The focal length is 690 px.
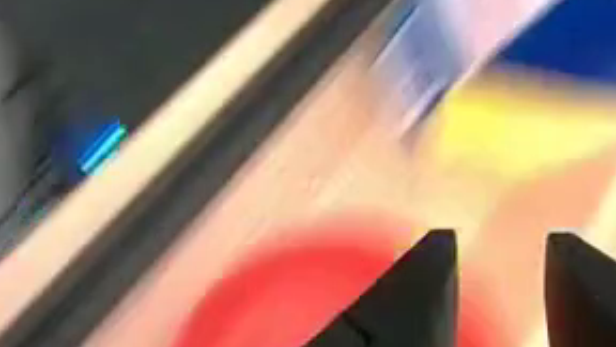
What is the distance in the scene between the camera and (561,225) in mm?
331

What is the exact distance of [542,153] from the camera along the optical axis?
0.822 ft

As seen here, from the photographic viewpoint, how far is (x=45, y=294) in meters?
0.249

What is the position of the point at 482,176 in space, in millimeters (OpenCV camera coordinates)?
(74, 1, 287)

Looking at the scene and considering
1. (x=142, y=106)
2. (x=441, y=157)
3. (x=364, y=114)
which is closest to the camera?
(x=441, y=157)

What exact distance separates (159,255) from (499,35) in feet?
0.482

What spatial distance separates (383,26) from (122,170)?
0.134 m

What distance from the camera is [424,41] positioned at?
0.261 meters

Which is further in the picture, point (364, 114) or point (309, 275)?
point (364, 114)

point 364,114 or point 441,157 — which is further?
point 364,114

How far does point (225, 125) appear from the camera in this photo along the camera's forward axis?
28.7 centimetres

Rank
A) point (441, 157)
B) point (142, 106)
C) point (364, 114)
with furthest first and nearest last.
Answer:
1. point (142, 106)
2. point (364, 114)
3. point (441, 157)

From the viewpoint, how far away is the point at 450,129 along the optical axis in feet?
0.880

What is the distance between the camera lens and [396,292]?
0.267ft

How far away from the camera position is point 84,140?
0.629 m

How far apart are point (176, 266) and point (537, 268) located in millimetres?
163

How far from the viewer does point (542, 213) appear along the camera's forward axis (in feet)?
1.080

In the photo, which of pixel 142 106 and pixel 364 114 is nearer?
pixel 364 114

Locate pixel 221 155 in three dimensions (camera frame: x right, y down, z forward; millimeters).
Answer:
(-32, -8, 281)

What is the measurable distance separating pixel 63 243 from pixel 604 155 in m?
0.260

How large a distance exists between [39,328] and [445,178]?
0.535 ft

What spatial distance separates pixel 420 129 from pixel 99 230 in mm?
126

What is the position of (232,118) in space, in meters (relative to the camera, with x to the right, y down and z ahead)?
(-0.029, -0.022, 0.288)
